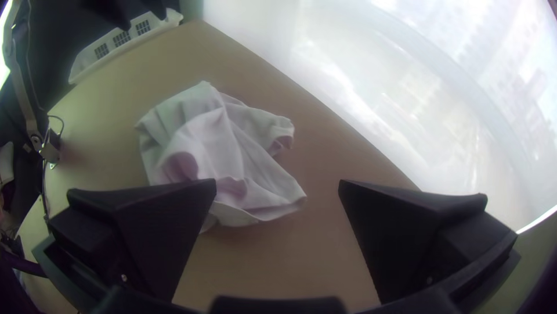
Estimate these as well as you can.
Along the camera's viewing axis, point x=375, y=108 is 600 mm out.
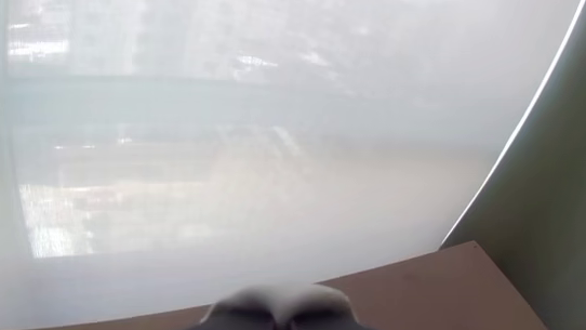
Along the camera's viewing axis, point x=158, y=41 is 471 mm out.
